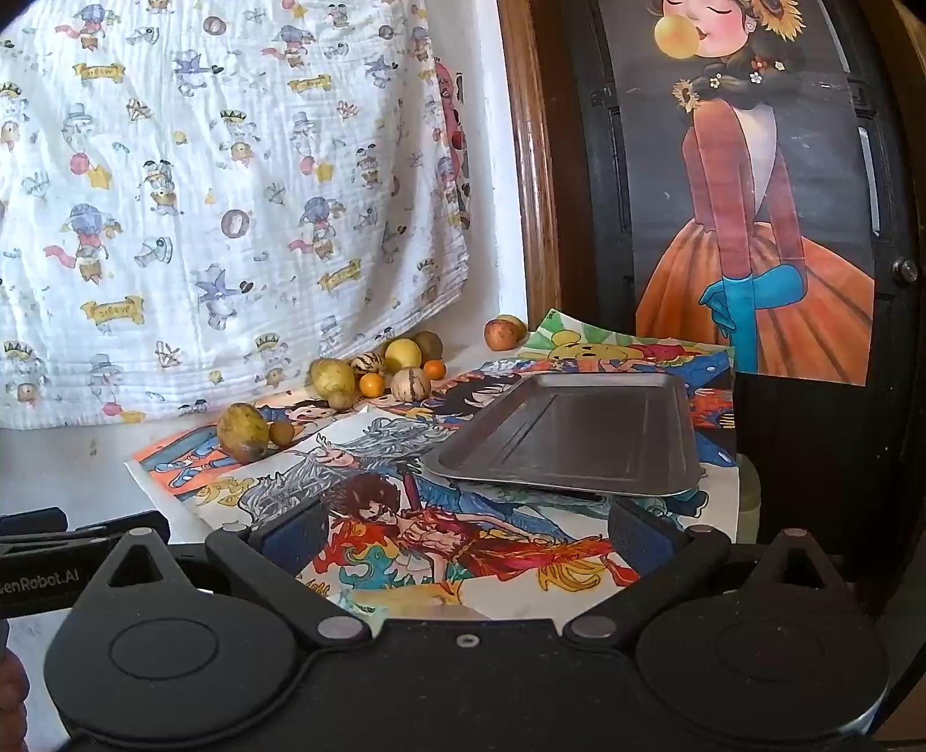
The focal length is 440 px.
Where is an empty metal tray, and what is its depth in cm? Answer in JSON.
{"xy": [572, 443], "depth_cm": 37.1}
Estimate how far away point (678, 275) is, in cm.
87.7
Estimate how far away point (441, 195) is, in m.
0.689
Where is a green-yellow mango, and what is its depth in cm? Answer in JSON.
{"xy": [332, 376], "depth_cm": 52.7}
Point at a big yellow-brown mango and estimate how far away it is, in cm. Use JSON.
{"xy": [244, 431], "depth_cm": 35.7}
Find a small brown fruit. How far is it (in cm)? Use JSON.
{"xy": [282, 433], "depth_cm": 41.2}
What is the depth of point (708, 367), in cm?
48.9
